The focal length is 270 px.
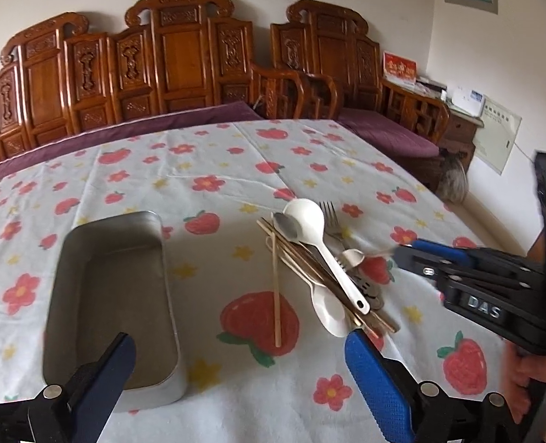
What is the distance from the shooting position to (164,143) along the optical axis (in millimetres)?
592

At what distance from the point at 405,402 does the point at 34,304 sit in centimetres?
37.2

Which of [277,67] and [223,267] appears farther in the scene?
[277,67]

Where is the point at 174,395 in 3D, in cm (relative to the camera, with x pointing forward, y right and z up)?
(17.3, -7.6, -13.6)

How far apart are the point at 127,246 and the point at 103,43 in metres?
1.24

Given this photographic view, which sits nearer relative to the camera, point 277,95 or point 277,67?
point 277,95

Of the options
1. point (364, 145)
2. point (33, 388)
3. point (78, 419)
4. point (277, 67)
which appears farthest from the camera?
point (277, 67)

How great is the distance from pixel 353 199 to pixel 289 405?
34.8cm

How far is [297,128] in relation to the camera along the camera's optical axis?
28.17 inches

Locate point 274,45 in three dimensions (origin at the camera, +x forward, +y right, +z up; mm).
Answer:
(1214, 35, 926)

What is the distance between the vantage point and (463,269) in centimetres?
14.3

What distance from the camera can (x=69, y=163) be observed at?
0.52m

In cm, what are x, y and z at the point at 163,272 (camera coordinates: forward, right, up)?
(29.1, -12.5, -5.7)

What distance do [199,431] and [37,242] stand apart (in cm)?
36.9

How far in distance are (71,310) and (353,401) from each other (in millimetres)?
294

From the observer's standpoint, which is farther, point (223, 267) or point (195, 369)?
point (223, 267)

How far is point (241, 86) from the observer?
49.30 inches

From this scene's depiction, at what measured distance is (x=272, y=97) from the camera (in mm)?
1053

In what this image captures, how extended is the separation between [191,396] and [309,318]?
140 millimetres

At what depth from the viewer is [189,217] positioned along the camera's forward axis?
377mm

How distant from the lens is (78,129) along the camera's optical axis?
1.03 metres

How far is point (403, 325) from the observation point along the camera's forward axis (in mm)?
265

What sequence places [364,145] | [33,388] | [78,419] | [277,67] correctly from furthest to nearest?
[277,67], [364,145], [33,388], [78,419]
